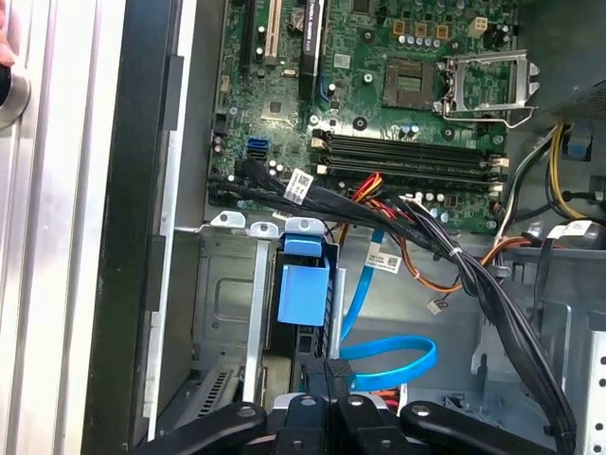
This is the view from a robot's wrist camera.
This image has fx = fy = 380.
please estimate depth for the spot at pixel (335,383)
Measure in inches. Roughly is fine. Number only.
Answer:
5
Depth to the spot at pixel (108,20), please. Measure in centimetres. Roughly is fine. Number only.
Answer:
33
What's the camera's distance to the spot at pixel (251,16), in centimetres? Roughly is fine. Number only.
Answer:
31
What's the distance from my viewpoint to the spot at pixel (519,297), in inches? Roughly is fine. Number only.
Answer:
11
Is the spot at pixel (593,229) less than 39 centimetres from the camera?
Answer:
Yes.
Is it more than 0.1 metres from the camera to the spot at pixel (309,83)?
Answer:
Yes.
